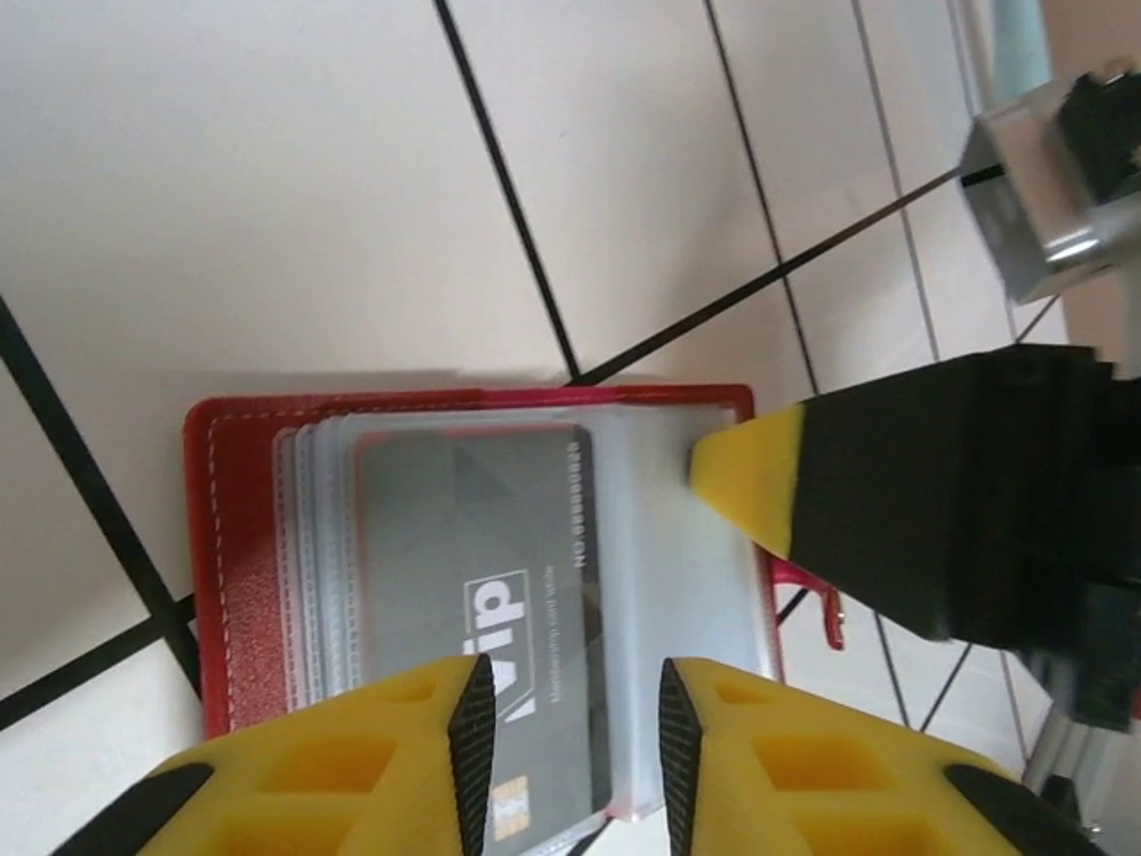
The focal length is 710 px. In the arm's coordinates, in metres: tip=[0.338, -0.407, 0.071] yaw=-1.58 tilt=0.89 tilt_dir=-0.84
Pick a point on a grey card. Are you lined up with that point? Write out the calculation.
Grey card: pixel (473, 571)
Spot straight below the gripper: (396, 633)
Offset right in the picture ~ 0.016 m
Offset up in the picture ~ 0.010 m
Picture right, in the arm's axes = (cos(yaw), sin(yaw)) = (cos(-1.58), sin(-1.58)) = (-0.009, -1.000)
Picture up, in the arm's axes = (-sin(yaw), cos(yaw)) = (1.000, -0.009)
Move = offset right * picture right + offset up * picture up = 0.016 * (-0.009, -1.000) + 0.010 * (1.000, -0.009) = (0.010, -0.016) m
New position = tip + move = (0.338, -0.407) + (0.010, -0.016) = (0.348, -0.423) m
Length of the move = sqrt(0.010**2 + (-0.016)**2) = 0.019 m
Lined up (within 0.02 m)? 0.019 < 0.02, so yes
